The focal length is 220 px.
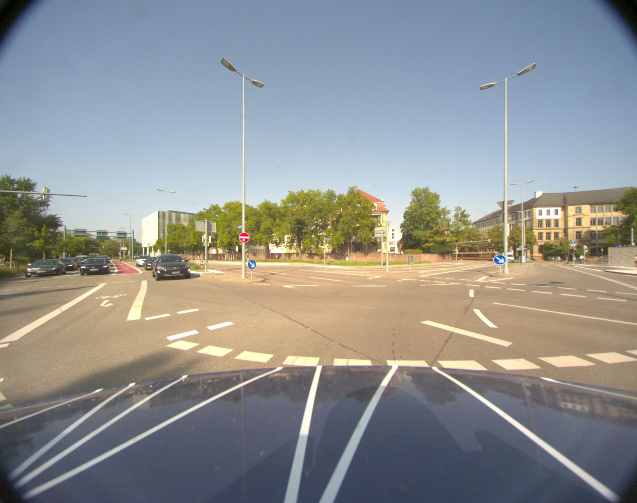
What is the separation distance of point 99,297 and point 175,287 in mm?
2937

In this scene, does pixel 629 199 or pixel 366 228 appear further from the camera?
pixel 629 199

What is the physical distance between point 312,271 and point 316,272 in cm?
141

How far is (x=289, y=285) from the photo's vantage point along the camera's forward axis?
11390 mm

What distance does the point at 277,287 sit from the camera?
10.9 meters

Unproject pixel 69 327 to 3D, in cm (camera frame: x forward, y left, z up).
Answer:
(556, 622, -181)

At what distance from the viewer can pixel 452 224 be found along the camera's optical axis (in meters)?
62.5

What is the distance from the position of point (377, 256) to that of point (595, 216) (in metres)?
80.4

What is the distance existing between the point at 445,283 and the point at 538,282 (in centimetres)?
464

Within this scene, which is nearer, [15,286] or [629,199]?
[15,286]

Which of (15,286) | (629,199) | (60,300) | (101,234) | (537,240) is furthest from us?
(537,240)

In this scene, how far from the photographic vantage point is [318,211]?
59725 millimetres

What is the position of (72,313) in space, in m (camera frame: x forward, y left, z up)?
(6.88, 7.61, -1.83)

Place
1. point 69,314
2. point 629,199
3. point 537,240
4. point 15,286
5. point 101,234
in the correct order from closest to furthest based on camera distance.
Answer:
point 69,314, point 15,286, point 101,234, point 629,199, point 537,240

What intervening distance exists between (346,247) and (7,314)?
55324mm

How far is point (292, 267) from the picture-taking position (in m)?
25.8

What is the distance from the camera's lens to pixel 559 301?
22.9ft

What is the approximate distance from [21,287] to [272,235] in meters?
46.5

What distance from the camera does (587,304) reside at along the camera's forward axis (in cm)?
661

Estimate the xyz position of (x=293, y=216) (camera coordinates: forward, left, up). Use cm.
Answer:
(4006, 465, 681)

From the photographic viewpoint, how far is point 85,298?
9.36 metres

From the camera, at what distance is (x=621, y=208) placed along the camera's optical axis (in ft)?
203

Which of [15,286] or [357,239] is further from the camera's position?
[357,239]
